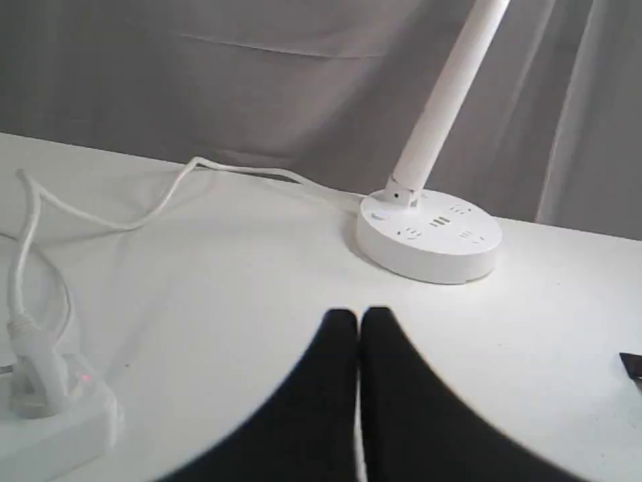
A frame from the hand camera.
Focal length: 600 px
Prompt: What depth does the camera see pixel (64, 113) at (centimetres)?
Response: 155.9 centimetres

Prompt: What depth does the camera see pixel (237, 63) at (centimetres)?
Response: 148.0 centimetres

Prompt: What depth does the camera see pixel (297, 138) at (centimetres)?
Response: 154.4 centimetres

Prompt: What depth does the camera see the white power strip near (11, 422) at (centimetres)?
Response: 32.1 centimetres

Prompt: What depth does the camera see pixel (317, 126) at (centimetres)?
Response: 152.0 centimetres

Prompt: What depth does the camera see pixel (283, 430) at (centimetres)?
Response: 7.5 centimetres

